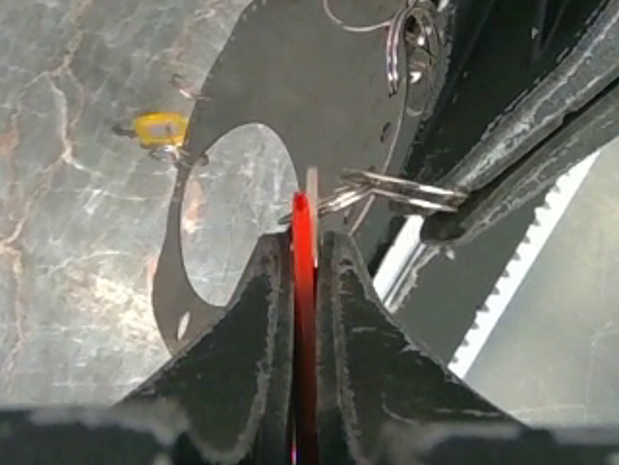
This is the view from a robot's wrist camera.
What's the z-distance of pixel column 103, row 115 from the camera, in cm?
37.6 cm
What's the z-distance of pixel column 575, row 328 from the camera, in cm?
48.5 cm
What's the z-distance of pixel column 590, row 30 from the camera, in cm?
13.2 cm
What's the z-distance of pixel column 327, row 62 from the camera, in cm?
17.4 cm
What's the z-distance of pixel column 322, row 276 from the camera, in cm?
11.9 cm
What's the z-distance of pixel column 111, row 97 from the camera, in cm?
37.5 cm
